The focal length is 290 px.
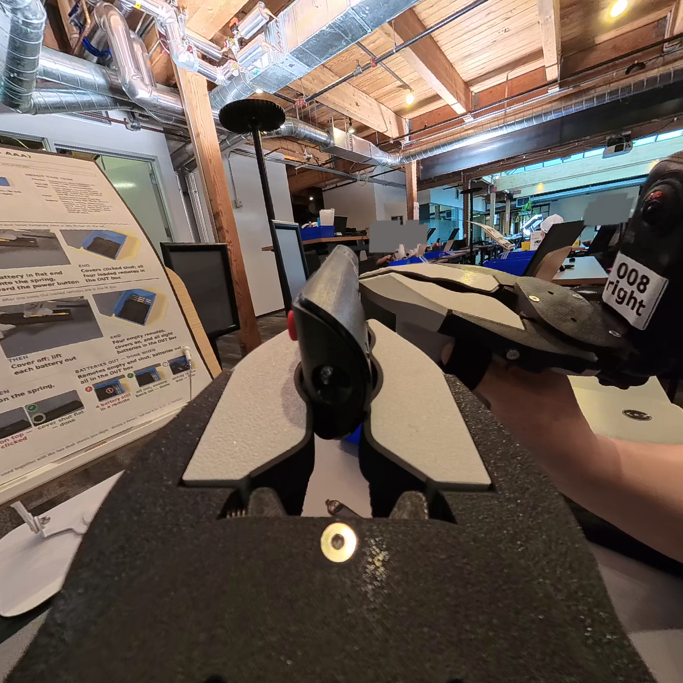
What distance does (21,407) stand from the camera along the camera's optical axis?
29.5 cm

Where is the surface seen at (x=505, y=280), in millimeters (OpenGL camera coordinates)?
(112, 42, -196)

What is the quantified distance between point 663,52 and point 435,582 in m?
6.538

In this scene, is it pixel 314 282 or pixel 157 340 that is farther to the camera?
pixel 157 340

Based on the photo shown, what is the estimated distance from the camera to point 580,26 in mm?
3599

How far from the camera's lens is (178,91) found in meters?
2.760

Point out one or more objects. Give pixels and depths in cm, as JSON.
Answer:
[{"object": "white tabletop", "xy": [609, 417], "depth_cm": 49.9}, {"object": "instruction board", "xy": [73, 314], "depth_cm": 34.4}, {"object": "black remote", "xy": [332, 354], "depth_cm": 7.6}]

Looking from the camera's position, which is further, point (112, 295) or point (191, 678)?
point (112, 295)

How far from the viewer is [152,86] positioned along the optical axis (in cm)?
246.9

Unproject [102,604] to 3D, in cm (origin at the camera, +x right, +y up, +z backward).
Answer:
(-3.7, -4.1, -4.5)

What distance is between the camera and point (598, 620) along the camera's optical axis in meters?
0.045

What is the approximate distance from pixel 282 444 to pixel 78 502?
56.4 centimetres

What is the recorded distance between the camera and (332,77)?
12.944 feet

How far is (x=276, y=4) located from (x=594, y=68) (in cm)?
414.2

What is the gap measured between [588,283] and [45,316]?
78.27 inches

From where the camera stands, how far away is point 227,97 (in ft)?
9.574

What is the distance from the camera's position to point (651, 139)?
488.1cm

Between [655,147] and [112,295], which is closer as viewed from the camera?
[112,295]
